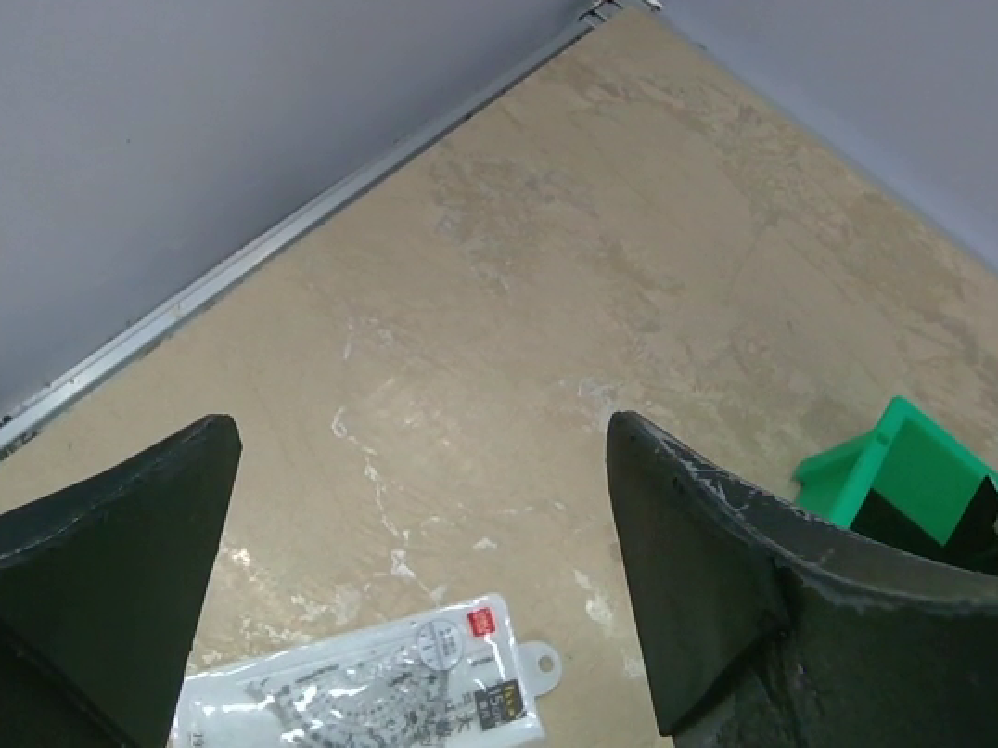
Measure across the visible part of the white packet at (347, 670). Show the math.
True span ≈ 17.8 cm
Endpoints: (212, 670), (559, 670)
Span in the image = 559 - 212 = 347 px
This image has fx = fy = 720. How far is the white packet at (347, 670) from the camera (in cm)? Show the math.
Distance from the camera = focal length × true span / span in the image = 720 × 17.8 / 347 = 36.9 cm
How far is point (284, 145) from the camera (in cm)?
47.5
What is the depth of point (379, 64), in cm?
49.6
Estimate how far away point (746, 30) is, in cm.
64.8
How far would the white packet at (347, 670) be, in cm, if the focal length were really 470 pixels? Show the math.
Distance from the camera = focal length × true span / span in the image = 470 × 17.8 / 347 = 24.1 cm
